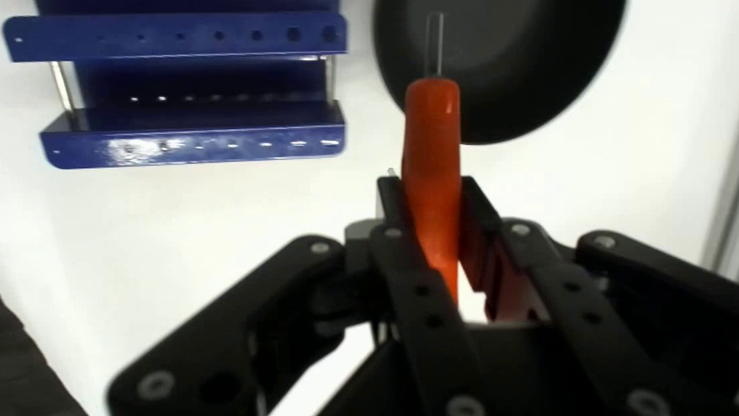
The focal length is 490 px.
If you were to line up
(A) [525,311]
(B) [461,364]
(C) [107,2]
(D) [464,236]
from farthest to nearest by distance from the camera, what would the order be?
(C) [107,2]
(D) [464,236]
(A) [525,311]
(B) [461,364]

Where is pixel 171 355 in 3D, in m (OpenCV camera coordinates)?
(-0.034, 0.026, 0.084)

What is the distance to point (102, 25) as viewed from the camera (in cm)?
26.2

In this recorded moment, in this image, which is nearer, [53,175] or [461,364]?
[461,364]

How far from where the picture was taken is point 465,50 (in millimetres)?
367

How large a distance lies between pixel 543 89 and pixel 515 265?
0.266 metres

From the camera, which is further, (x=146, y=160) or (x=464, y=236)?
(x=146, y=160)

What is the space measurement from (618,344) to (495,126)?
28.1 cm

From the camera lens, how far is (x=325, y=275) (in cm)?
11.4

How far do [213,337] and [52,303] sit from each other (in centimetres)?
43.2

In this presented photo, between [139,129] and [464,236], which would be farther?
[139,129]

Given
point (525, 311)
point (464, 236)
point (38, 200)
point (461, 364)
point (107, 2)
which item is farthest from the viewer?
point (38, 200)

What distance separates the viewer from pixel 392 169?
0.408 metres

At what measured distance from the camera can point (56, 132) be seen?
27.9cm

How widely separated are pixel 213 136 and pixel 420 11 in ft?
0.565

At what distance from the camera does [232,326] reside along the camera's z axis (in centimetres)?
9.2

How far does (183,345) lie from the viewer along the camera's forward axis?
87 mm

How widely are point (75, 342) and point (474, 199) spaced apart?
453 millimetres

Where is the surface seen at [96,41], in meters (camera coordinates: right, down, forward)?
(-0.152, -0.092, 0.265)

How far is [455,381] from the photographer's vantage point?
74 millimetres

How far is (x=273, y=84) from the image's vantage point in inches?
13.37

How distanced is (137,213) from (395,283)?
36.1 cm

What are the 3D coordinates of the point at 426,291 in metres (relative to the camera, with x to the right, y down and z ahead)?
(0.011, 0.017, 0.098)
